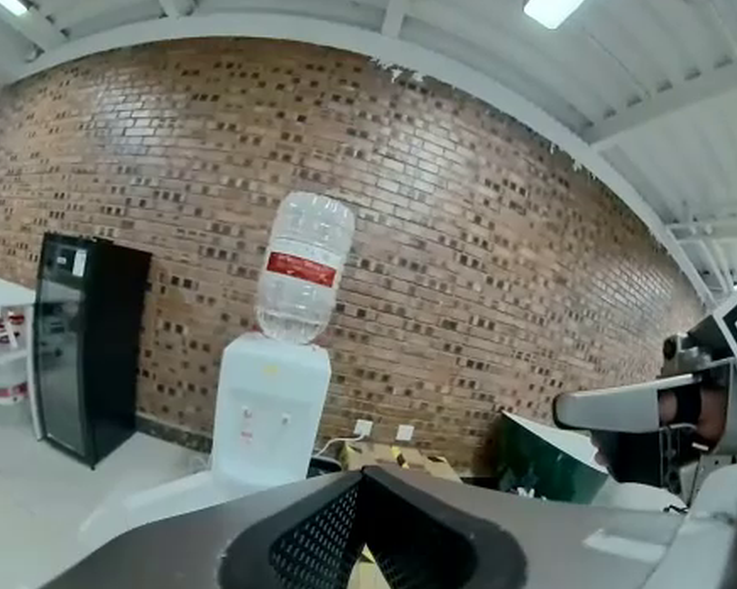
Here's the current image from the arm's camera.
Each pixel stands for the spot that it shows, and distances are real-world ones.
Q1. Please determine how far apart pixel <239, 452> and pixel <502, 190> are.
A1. Roughly 173.3 cm

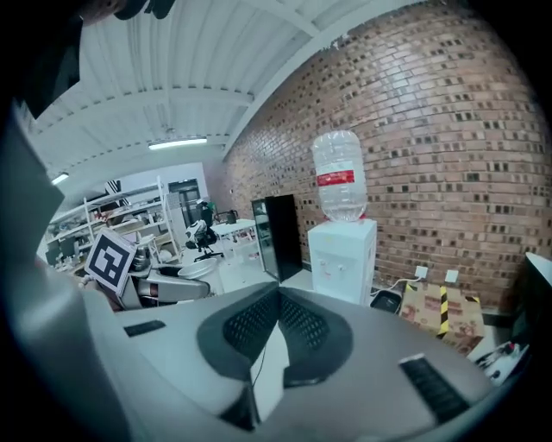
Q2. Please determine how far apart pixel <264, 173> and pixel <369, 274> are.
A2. Roughly 180.6 cm

